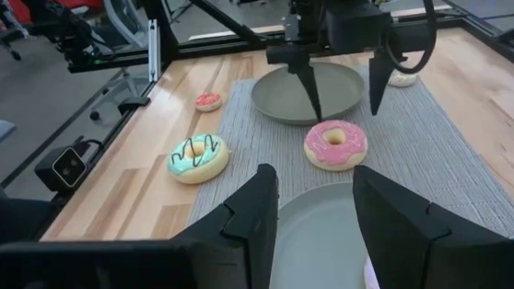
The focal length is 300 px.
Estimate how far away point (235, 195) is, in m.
0.080
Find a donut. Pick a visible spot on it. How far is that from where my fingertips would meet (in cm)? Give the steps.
Where the fingertips would meet: pixel (316, 176), depth ≈ 10.9 cm
Donut: pixel (336, 143), depth ≈ 40.9 cm
Ahead = object depth - fingertip depth = 40.9 - 10.9 = 30.0 cm
Right of the fingertips ≈ 5.7 cm
Down from the fingertips ≈ 0.6 cm
Total distance = sqrt(ahead^2 + right^2 + down^2) = sqrt(30.0^2 + 5.7^2 + 0.6^2) = 30.5 cm
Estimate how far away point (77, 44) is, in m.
0.748
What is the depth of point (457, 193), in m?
0.333
